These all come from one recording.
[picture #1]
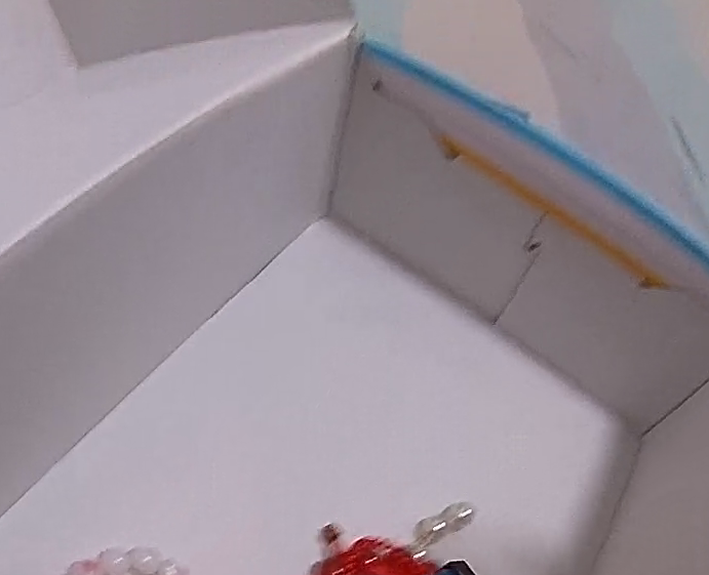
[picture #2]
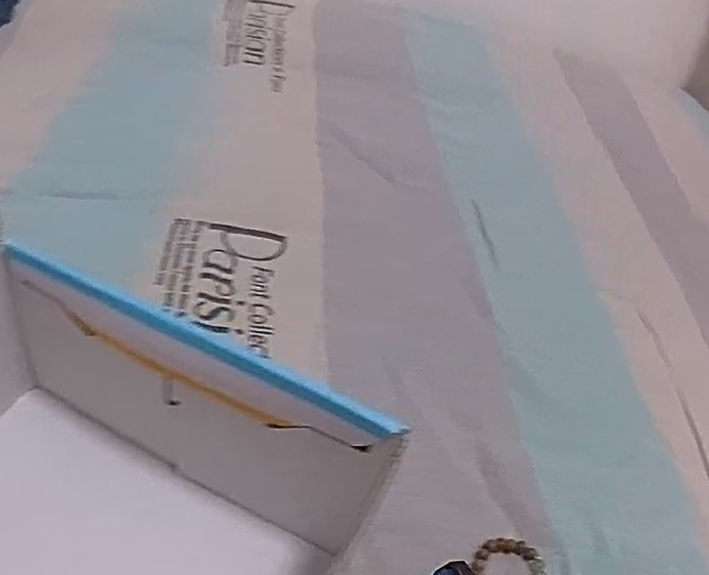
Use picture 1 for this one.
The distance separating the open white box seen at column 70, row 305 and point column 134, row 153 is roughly six centimetres.
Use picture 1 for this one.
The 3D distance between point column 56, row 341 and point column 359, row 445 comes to fourteen centimetres.
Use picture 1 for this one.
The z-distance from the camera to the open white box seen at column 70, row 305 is twenty centimetres.
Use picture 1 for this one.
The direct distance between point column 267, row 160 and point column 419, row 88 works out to eight centimetres.
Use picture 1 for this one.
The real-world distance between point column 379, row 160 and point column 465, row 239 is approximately six centimetres.
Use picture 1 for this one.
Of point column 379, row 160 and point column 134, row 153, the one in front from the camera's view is point column 134, row 153.
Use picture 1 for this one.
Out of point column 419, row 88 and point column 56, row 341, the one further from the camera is point column 419, row 88.
